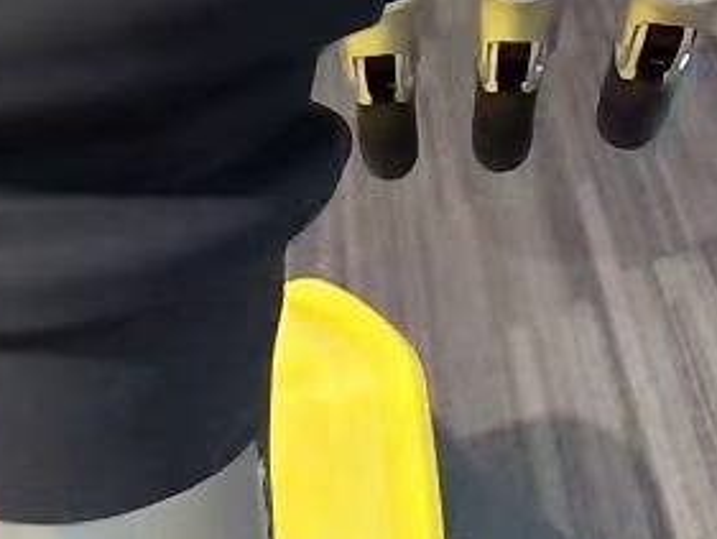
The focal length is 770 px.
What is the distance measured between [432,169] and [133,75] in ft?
2.95

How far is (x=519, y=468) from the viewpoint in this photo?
679 millimetres

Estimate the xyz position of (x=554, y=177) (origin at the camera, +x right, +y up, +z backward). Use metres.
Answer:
(0.211, 0.098, -0.825)

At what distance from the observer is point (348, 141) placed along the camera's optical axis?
0.204ft

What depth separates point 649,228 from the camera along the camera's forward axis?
2.405 feet

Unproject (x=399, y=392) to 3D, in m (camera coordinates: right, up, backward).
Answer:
(0.015, -0.045, -0.281)

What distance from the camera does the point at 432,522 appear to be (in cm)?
25.4

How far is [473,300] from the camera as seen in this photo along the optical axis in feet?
2.63

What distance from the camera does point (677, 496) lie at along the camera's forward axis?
0.59 m

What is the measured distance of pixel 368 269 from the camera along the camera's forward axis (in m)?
0.91

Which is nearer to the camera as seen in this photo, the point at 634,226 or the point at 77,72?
the point at 77,72

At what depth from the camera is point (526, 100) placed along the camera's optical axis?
0.17m

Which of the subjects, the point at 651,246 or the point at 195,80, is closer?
the point at 195,80

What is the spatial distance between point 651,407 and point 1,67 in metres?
0.67

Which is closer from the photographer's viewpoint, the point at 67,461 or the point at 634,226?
the point at 67,461

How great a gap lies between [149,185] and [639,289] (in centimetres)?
71.4

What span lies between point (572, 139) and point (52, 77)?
0.84m

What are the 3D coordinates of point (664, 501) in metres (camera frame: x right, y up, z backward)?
(0.245, -0.185, -0.598)

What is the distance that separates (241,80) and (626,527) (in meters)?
0.64

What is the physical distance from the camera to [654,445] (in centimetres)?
62.5

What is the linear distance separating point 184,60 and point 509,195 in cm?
82.5
